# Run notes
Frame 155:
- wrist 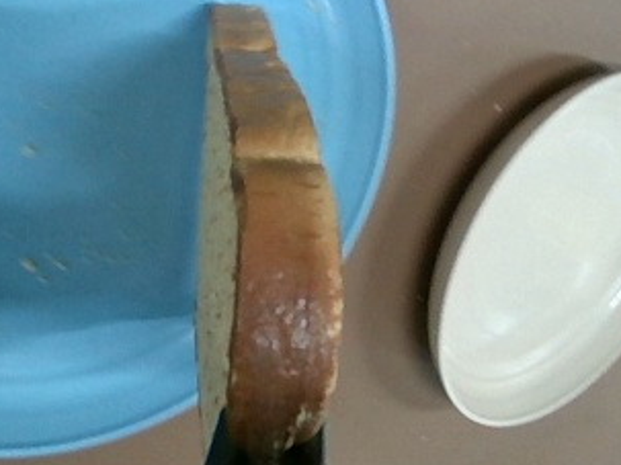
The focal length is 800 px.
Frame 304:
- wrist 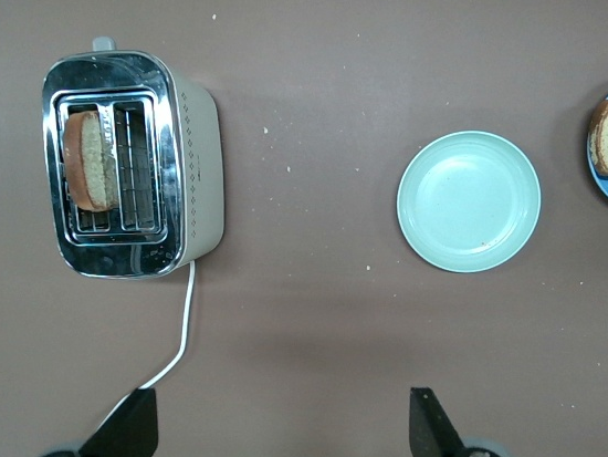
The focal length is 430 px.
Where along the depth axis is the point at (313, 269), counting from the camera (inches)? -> Somewhere near 25.4 in.
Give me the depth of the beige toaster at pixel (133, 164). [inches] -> About 19.2 in.
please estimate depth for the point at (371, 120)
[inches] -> The point at (371, 120) sits about 24.2 in away.
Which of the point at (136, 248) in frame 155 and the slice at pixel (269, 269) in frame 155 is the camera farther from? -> The point at (136, 248) in frame 155 sits farther back.
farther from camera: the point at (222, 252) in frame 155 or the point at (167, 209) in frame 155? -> The farther one is the point at (167, 209) in frame 155.
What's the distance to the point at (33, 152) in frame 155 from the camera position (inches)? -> The camera is 9.0 in from the point at (33, 152) in frame 155.
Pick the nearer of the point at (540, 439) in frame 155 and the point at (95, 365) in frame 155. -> the point at (95, 365) in frame 155
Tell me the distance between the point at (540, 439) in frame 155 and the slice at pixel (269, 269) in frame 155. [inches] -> Straight line: 16.7 in.
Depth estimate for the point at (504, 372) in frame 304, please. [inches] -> I'd estimate 25.1 in.
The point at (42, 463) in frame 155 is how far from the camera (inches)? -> Roughly 11.6 in.
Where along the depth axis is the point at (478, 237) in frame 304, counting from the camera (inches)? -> 24.0 in.
